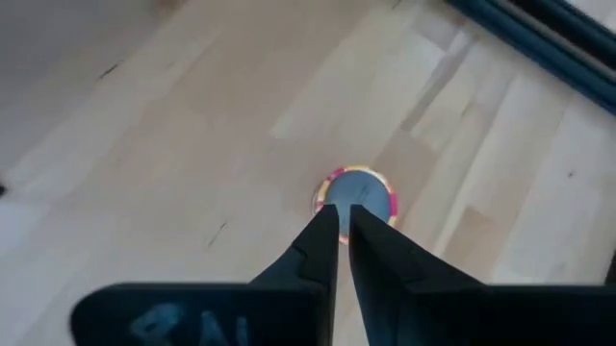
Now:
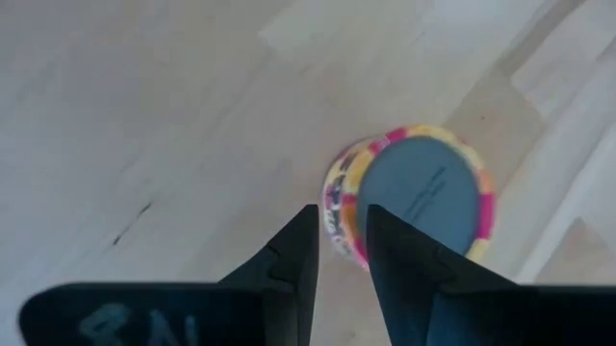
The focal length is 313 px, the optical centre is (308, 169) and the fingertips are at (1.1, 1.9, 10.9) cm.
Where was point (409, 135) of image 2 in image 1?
[345, 170]
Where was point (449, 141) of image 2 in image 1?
[367, 171]
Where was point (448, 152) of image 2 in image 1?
[368, 176]
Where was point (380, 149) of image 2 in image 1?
[332, 179]
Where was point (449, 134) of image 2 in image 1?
[367, 167]
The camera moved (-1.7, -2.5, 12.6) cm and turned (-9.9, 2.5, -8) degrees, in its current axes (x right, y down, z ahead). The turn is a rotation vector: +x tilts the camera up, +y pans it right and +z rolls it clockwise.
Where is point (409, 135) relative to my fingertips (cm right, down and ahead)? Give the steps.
Same point in image 1: (345, 170)
Lens distortion: small
Without the rotation = (345, 170) rotated by (9.9, -2.5, 8) degrees = (335, 120)
Parallax in x = 335 - 409 = -74 px
Pixels from centre = 335 - 308 = 27 px
Depth = (focal length * move right - pixels from centre * move ahead) / parallax = (313 * (-1.7) - 27 * 12.6) / (-74) = (-532.1 - 340.2) / (-74) = -872.3 / (-74) = 11.8 cm
Right of the camera = (x - centre x) * depth / focal length = (409 - 308) * 11.8 / 313 = 3.8 cm
Down from the camera = (y - centre y) * depth / focal length = (135 - 169) * 11.8 / 313 = -1.3 cm
From the fingertips = (right, down, depth) - fingertips = (3.8, -1.3, 11.8) - (1.1, 1.9, 10.9) = (2.7, -3.2, 0.9) cm
Between the fingers? no
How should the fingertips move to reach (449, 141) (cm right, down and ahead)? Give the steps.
Same point in image 1: (367, 171)
Lens distortion: small
Without the rotation = (367, 171) rotated by (9.9, -2.5, 8) degrees = (357, 124)
Parallax in x = 357 - 449 = -92 px
Pixels from centre = 357 - 308 = 49 px
Depth = (focal length * move right - pixels from centre * move ahead) / parallax = (313 * (-1.7) - 49 * 12.6) / (-92) = (-532.1 - 617.4) / (-92) = -1149.5 / (-92) = 12.5 cm
Right of the camera = (x - centre x) * depth / focal length = (449 - 308) * 12.5 / 313 = 5.6 cm
Down from the camera = (y - centre y) * depth / focal length = (141 - 169) * 12.5 / 313 = -1.1 cm
From the fingertips = (right, down, depth) - fingertips = (5.6, -1.1, 12.5) - (1.1, 1.9, 10.9) = (4.5, -3.0, 1.6) cm
Between the fingers? no
